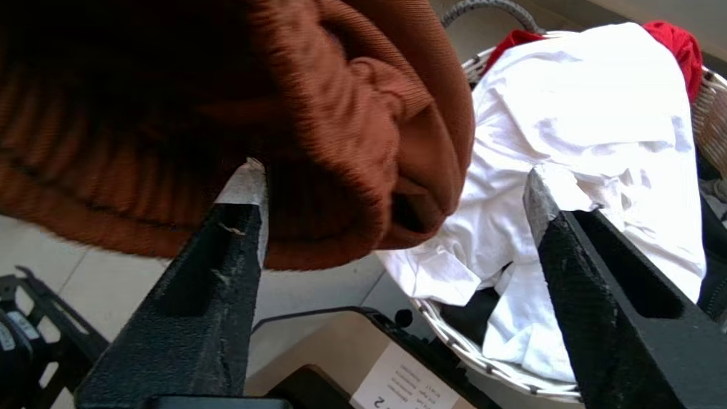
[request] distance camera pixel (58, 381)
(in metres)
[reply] about 0.456 metres
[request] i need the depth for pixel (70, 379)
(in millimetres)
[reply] about 453 millimetres
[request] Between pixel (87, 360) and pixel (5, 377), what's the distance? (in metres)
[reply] about 0.071 metres
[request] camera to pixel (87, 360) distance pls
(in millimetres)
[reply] about 449 millimetres
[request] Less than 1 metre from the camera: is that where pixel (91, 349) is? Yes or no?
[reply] yes
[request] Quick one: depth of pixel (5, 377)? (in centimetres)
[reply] about 43.3 centimetres
